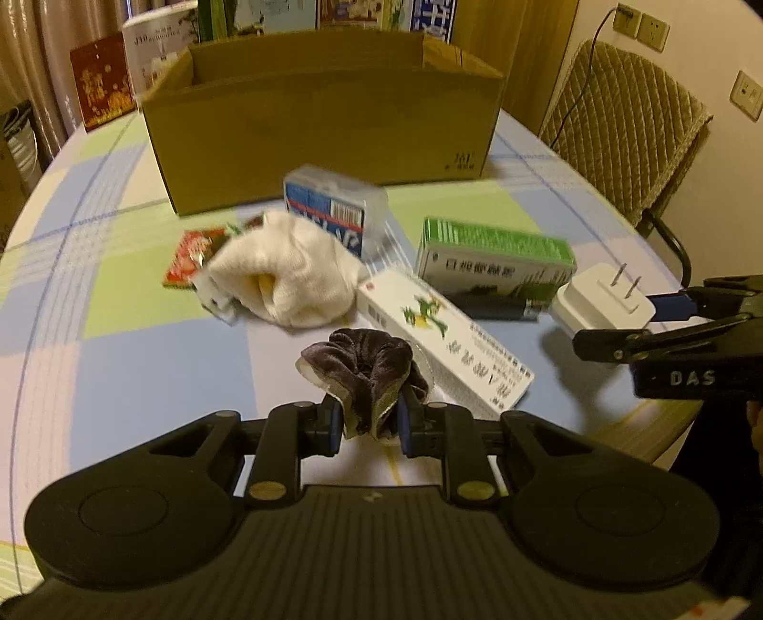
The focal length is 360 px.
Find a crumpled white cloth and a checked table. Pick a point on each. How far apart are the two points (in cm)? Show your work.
Crumpled white cloth: at (286, 272), depth ~ 20.6 cm
Checked table: at (143, 372), depth ~ 21.4 cm
Gap across the image ~ 13.2 cm
Depth gap = 21.4 - 20.6 = 0.8 cm
Straight-line distance = sqrt(gap across the image**2 + depth gap**2) = sqrt(13.2**2 + 0.8**2) = 13.2 cm
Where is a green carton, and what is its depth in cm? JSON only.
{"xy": [491, 253], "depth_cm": 23.1}
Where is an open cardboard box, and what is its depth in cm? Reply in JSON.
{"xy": [324, 139], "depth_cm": 29.7}
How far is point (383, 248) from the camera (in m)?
0.31
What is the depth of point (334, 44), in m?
0.39
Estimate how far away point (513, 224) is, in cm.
34.5
